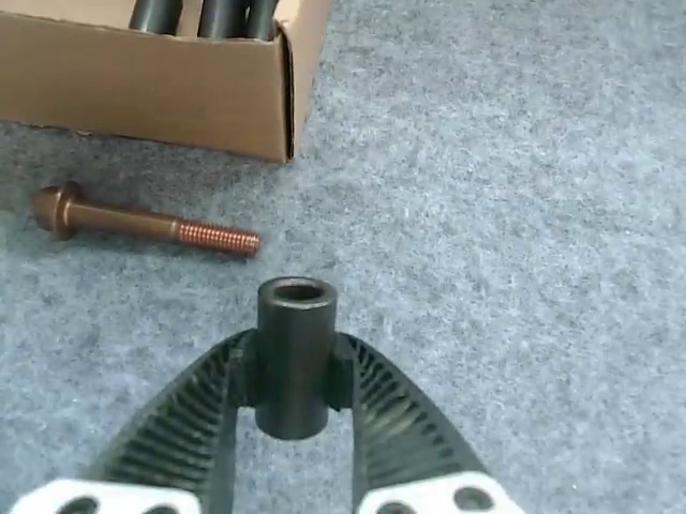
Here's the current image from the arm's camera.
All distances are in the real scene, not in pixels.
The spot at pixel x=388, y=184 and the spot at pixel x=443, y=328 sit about 5.7 centimeters from each other.
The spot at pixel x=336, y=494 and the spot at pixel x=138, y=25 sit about 17.6 centimeters from each other.
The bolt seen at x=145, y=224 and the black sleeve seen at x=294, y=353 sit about 8.2 centimeters from each other.
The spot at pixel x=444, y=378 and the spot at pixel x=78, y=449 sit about 11.2 centimeters from each other.
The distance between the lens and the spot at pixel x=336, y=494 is 14.4 centimeters.
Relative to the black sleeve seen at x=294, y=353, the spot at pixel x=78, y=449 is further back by 3.2 centimeters.
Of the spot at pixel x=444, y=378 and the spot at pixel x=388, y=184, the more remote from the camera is the spot at pixel x=388, y=184.
